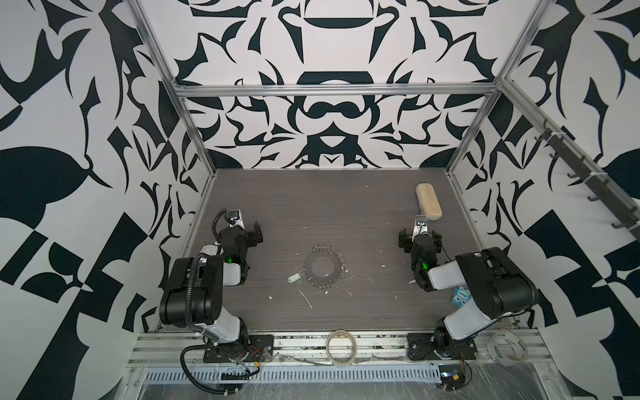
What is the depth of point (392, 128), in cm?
110.8
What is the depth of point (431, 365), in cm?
73.4
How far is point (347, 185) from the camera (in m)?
1.22
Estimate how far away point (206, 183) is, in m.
1.24
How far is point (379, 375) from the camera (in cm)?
71.6
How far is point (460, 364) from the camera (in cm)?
72.8
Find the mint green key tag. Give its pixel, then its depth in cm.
(292, 278), 89.2 cm
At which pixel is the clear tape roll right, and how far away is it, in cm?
(493, 354), 72.9 cm
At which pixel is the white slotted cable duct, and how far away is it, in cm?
(257, 374), 71.6 cm
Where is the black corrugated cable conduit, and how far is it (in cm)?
(189, 285), 43.1 cm
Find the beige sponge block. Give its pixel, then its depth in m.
(430, 206), 1.059 m
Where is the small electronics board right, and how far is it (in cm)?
(450, 373), 73.7 cm
